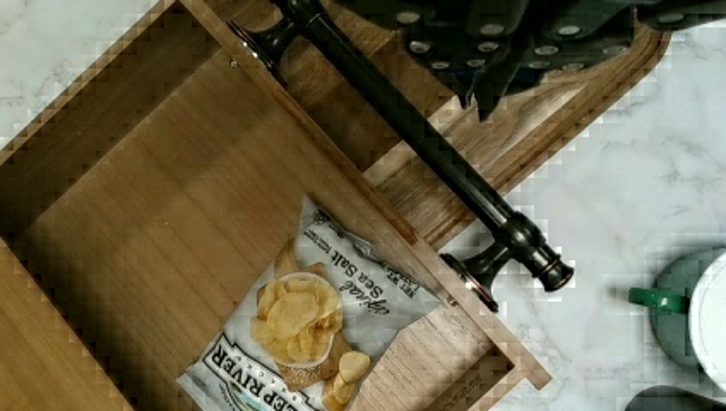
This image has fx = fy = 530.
**Is the chip bag near [321, 329] out past 8 in from the camera? (Y/N)**
Y

